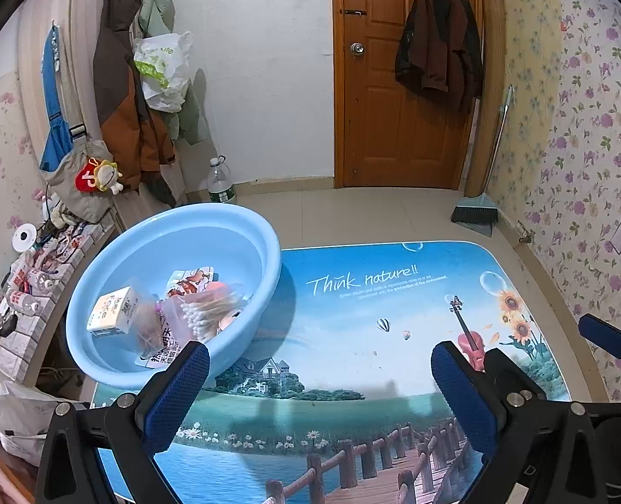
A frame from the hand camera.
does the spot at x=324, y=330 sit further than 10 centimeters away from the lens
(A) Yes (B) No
A
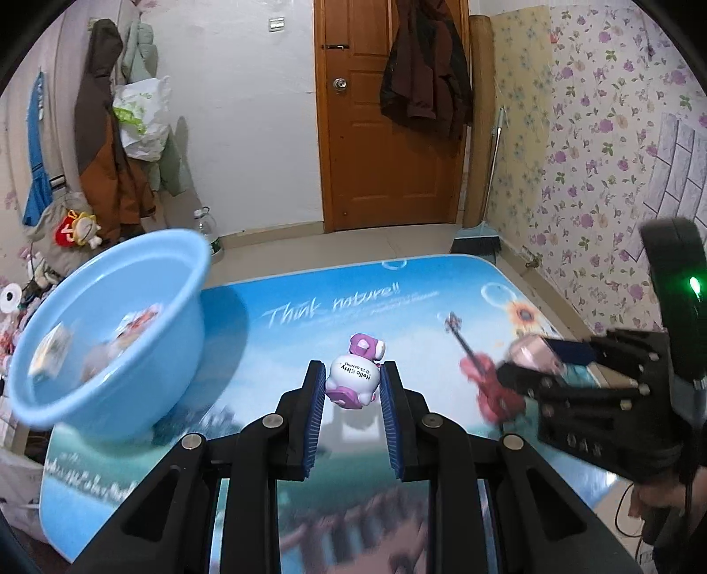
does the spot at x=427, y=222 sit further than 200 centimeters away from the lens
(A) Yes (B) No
B
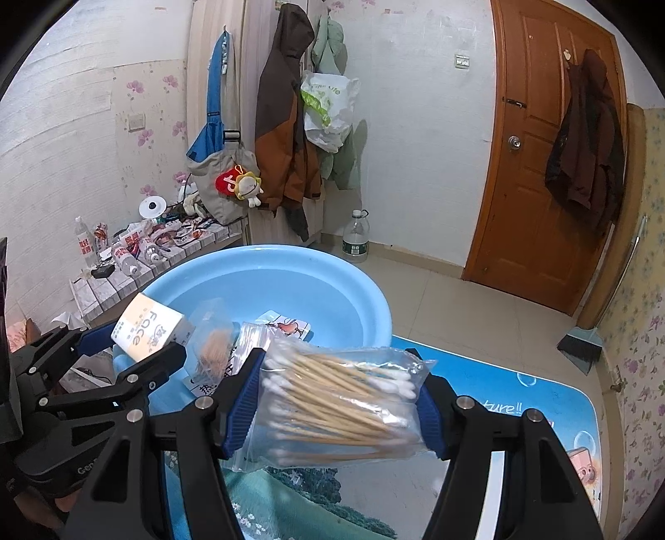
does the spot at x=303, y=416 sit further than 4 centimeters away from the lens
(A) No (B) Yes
B
